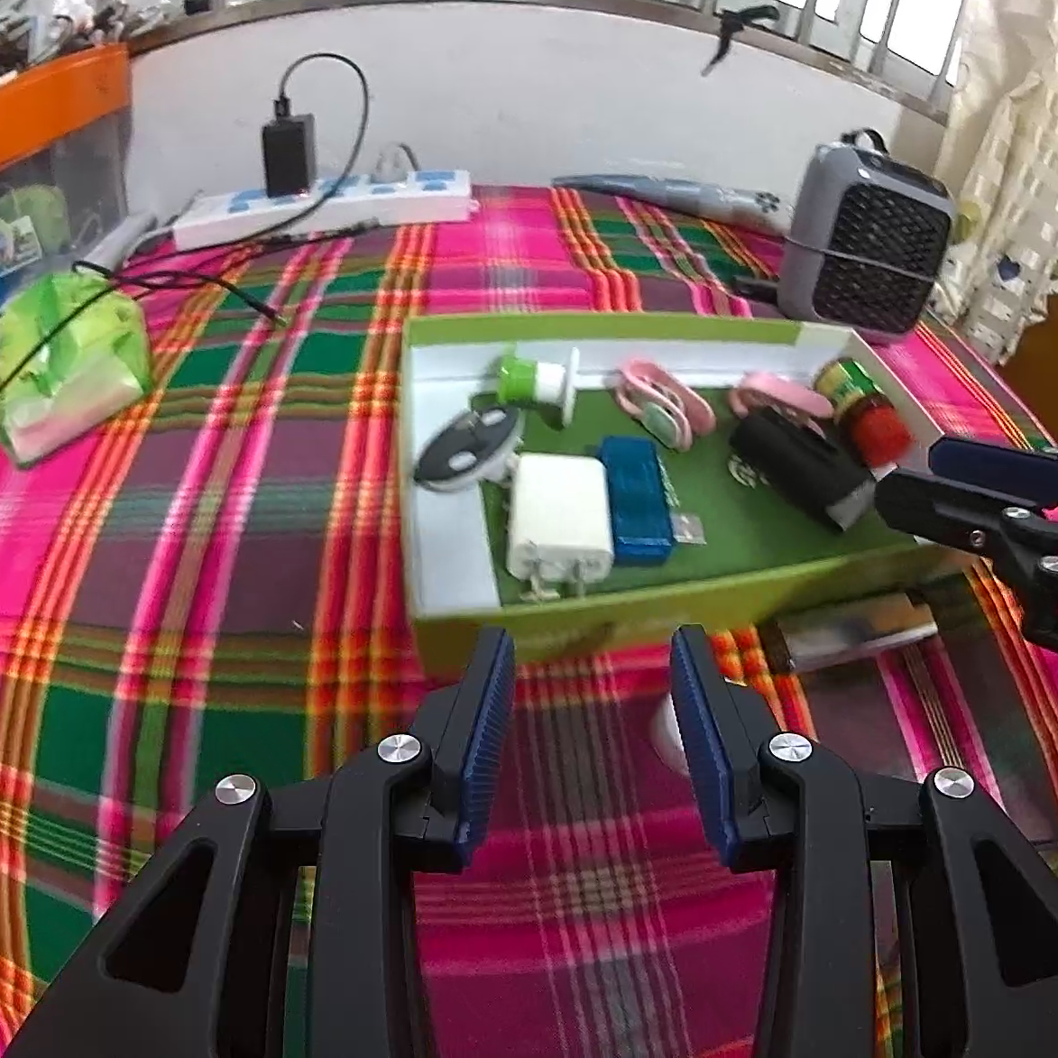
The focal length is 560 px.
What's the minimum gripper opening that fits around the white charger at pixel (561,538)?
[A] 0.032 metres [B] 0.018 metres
[A]
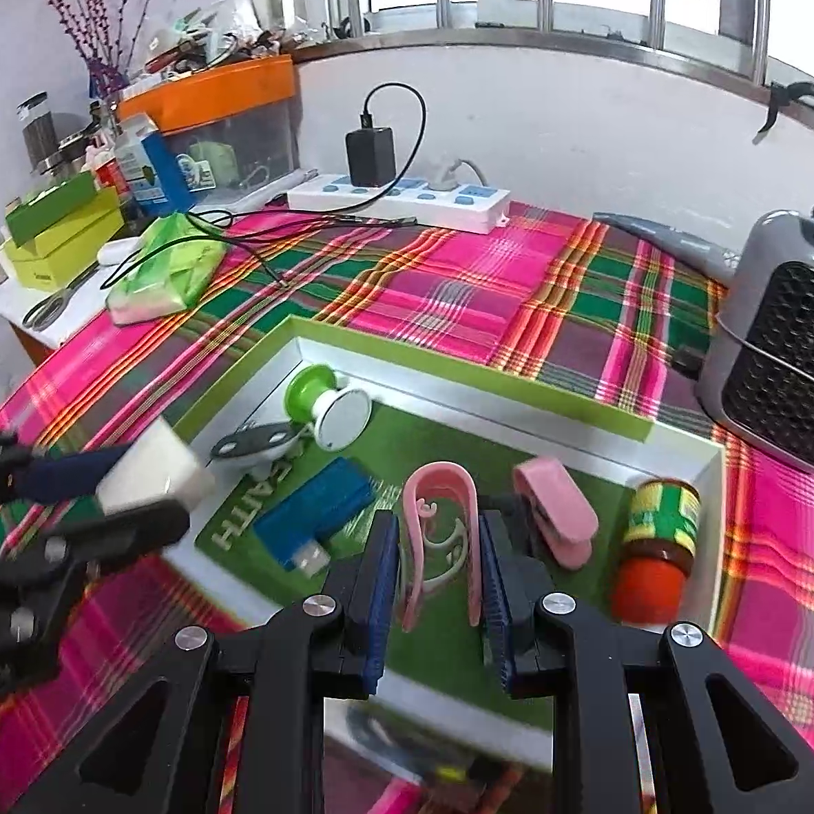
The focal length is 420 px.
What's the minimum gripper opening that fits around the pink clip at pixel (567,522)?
0.021 metres
